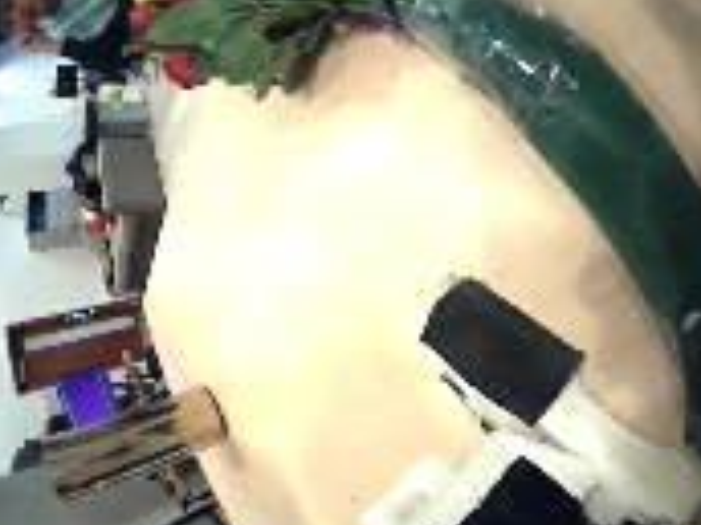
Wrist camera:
- Which one is closer to the lens, the spot at (617, 339) or the spot at (495, 148), in this image?
- The spot at (617, 339).
- The spot at (368, 107) or the spot at (344, 282), which one's closer?
- The spot at (368, 107).
- So how far is the spot at (340, 189) from the spot at (495, 148)? A rough figure will do. Say it as you would aloud.
- One hundred six millimetres.
- The spot at (328, 421) closer than 200 millimetres to the lens?
- Nope.
- How much depth separates the spot at (597, 335) from the spot at (340, 189)? A rough figure will do. Say it as you would aloud.
- Ninety-six millimetres.
- What is the true 3D distance from the spot at (617, 339) to the spot at (368, 107)? A rough figure will do. Say it as you would aloud.
- One hundred eighty-eight millimetres.
